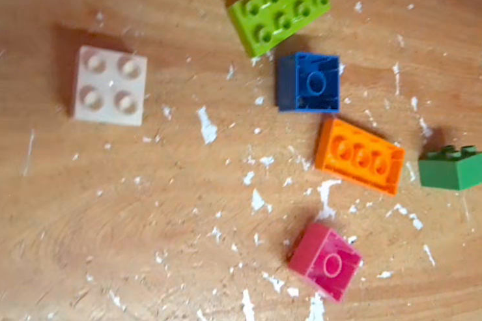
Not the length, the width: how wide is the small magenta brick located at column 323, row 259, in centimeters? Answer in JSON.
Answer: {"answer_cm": 4}
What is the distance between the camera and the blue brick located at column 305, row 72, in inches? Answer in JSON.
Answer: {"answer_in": 11}
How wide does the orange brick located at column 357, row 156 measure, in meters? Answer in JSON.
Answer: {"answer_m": 0.03}
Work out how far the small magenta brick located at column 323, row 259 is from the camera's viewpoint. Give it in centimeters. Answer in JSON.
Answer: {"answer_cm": 26}
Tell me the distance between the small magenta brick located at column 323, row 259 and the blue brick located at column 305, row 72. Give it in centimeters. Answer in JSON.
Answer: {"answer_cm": 11}
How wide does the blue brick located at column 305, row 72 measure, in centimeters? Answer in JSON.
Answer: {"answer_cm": 4}
